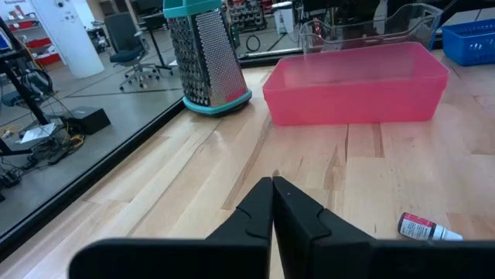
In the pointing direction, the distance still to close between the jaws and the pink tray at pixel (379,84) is 10 inches.
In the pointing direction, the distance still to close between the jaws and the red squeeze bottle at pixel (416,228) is 3 inches.
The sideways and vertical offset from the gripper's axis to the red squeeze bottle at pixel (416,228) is 5 inches right and 3 inches down.
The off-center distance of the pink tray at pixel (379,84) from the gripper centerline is 6 inches right.
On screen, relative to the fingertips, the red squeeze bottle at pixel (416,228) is lower.
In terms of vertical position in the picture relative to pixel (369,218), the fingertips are further up.
